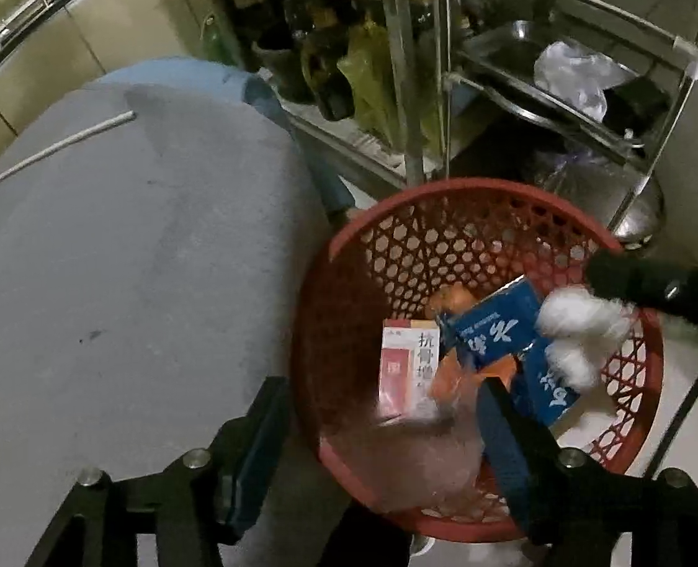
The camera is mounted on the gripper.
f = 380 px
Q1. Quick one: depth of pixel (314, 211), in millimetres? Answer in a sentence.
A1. Relative to the camera, pixel (314, 211) sits at a depth of 251 millimetres.

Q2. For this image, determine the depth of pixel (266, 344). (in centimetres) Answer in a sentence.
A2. Pixel (266, 344) lies at roughly 18.2 centimetres from the camera.

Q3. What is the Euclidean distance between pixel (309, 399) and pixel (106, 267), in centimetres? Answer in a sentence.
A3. The distance of pixel (309, 399) from pixel (106, 267) is about 17.1 centimetres.

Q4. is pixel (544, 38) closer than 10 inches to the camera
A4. No

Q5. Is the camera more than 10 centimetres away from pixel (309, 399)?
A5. Yes

